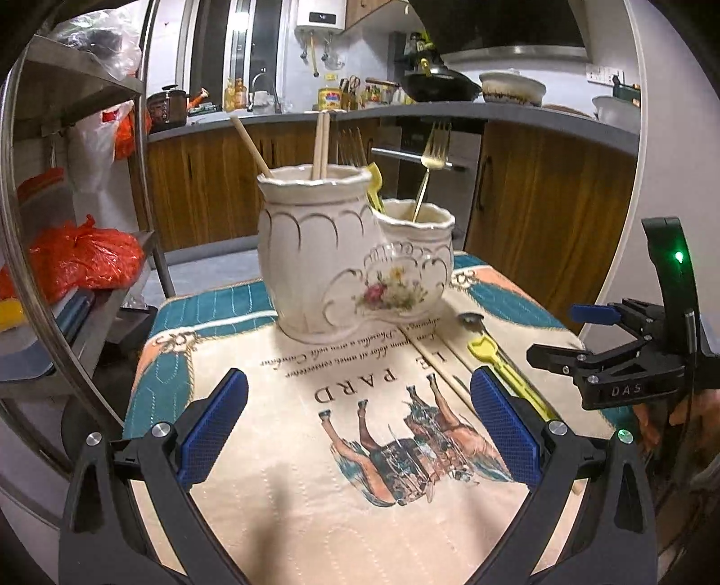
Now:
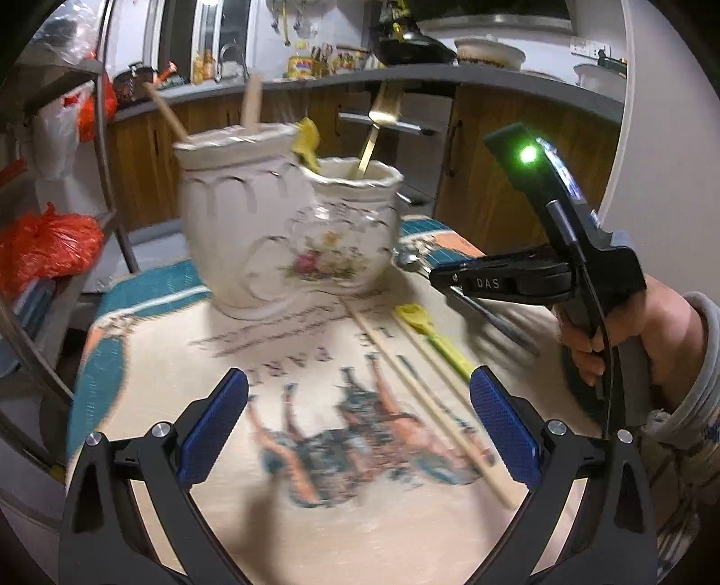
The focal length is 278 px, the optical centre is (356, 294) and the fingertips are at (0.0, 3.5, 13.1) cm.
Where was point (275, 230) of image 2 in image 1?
[355, 264]
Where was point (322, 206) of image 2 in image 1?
[390, 244]
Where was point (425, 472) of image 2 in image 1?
[482, 472]
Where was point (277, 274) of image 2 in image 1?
[351, 303]
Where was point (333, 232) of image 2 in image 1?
[399, 268]
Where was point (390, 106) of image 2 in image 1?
[439, 151]
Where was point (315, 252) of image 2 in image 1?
[383, 284]
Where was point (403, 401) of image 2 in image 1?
[460, 414]
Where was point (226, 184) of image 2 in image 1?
[313, 220]
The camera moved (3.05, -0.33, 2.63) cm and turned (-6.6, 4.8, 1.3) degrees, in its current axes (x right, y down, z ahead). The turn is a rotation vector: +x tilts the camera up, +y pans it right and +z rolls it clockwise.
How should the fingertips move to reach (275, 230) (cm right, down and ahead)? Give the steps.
In image 1: (355, 264)
Lens distortion: too large to triangulate
Depth ≈ 15.8 cm
Right of the camera ≈ -4.9 cm
Down from the camera ≈ -3.9 cm
Offset = (right, down, depth) - fingertips = (-4.9, -3.9, 15.8) - (0.0, 3.5, 13.1) = (-4.9, -7.4, 2.7) cm
Between the fingers? no
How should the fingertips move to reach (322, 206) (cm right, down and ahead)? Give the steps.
In image 1: (390, 244)
Lens distortion: small
Corrected for the turn = (390, 244) rotated by (6.6, -4.8, -1.3) degrees = (366, 210)
Parallax in x = 366 - 322 = 44 px
Pixels from centre = 366 - 356 = 10 px
Depth = (focal length · move right - pixels from centre · move ahead) / parallax = (278 · 3.05 - 10 · 2.63) / 44 = (847.9 - 26.3) / 44 = 821.6 / 44 = 18.7 cm
Right of the camera ≈ -2.4 cm
Down from the camera ≈ -6.2 cm
Offset = (right, down, depth) - fingertips = (-2.4, -6.2, 18.7) - (0.0, 3.5, 13.1) = (-2.4, -9.7, 5.6) cm
Between the fingers? no
